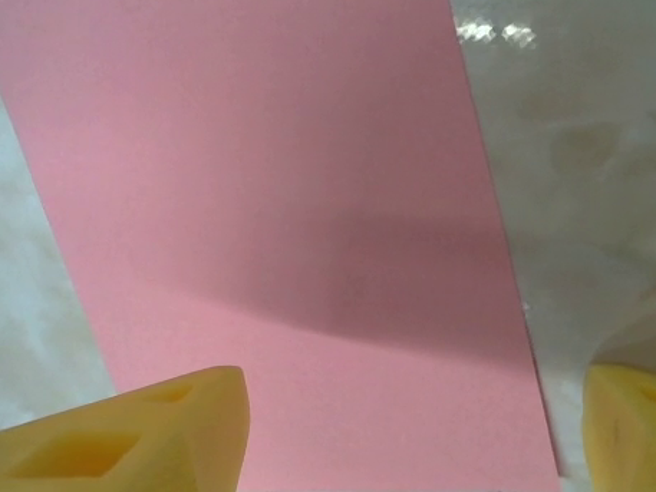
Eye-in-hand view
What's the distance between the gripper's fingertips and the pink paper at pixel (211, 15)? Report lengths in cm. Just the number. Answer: 7.1
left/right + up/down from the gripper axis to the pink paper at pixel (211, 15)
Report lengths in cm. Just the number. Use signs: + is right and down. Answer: [-3.4, -5.6]
